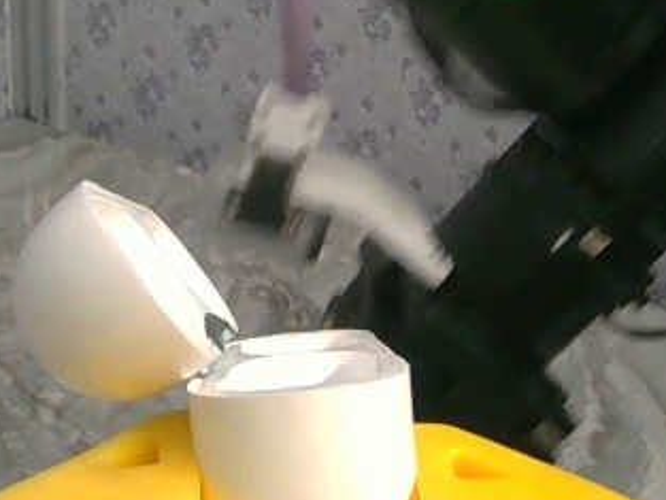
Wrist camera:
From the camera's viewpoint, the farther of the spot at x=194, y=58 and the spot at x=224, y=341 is the spot at x=194, y=58.
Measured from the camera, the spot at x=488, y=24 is two hundred eleven millimetres away.
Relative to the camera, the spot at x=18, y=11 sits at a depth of eight hundred nineteen millimetres.
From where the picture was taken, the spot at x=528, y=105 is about two hundred thirty-two millimetres away.
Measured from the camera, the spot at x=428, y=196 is seven hundred eighty-one millimetres away.
